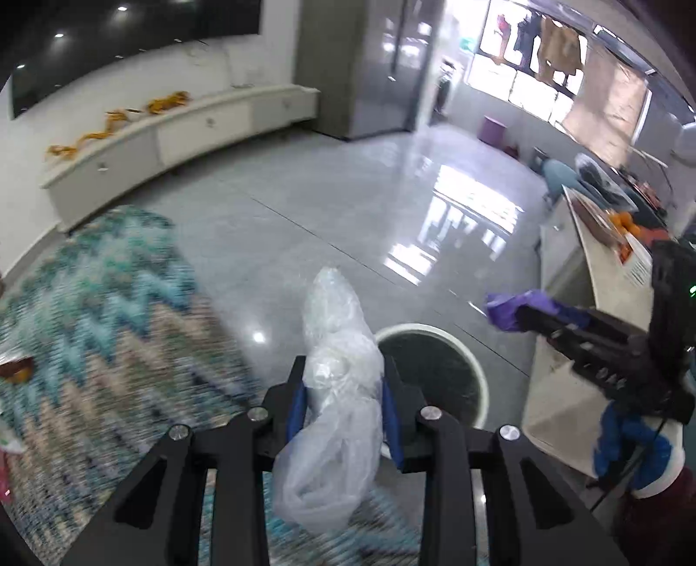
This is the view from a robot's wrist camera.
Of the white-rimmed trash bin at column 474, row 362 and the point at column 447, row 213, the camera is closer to the white-rimmed trash bin at column 474, row 362.
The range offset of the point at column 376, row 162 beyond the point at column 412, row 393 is 1.48 m.
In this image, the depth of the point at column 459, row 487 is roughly 0.05 m.
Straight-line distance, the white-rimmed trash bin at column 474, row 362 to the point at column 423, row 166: 1.64 m.
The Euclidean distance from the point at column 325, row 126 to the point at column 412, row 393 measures 2.09 m.
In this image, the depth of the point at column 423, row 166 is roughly 1.68 m.
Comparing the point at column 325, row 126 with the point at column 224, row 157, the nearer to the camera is the point at column 224, row 157.
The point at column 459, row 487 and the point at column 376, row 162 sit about 1.77 m from each other.
